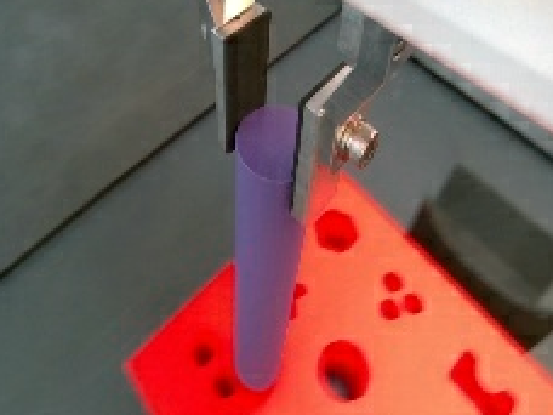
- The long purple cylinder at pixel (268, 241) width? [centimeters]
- Maybe 3.0 cm.
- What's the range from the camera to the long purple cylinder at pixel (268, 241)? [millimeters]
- The long purple cylinder at pixel (268, 241) sits about 170 mm away.
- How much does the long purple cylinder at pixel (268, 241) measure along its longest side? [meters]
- 0.157 m or so.
